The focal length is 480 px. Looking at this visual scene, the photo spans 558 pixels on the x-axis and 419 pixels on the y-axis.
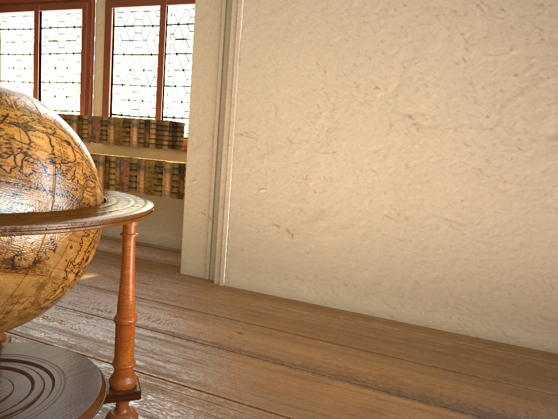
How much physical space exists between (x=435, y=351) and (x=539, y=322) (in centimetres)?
81

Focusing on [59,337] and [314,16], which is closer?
[59,337]

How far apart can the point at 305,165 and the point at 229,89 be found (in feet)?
3.12

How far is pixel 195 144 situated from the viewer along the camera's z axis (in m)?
4.41

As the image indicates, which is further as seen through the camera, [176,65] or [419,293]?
[176,65]

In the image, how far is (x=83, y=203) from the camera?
5.32ft

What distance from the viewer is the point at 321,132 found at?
384 cm

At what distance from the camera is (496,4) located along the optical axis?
10.8 feet

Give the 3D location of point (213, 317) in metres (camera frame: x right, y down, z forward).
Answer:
(-0.47, 0.71, 3.49)

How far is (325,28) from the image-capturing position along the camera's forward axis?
3.75 m

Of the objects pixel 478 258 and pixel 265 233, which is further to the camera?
pixel 265 233

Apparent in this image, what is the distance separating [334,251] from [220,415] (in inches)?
75.8

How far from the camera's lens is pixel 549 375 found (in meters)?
2.97

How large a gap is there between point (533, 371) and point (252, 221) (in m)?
2.34

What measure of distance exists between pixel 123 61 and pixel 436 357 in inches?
187

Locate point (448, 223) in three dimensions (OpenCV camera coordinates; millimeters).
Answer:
(1239, 35, 3539)

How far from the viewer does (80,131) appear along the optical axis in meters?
5.25

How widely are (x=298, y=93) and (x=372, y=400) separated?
2419 mm

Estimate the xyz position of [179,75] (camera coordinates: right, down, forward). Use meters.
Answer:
(-1.12, -1.62, 5.44)

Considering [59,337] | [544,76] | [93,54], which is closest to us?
[59,337]

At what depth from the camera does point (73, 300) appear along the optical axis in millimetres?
3598

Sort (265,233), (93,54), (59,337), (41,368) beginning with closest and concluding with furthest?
(41,368) → (59,337) → (265,233) → (93,54)

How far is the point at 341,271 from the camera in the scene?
12.8 ft
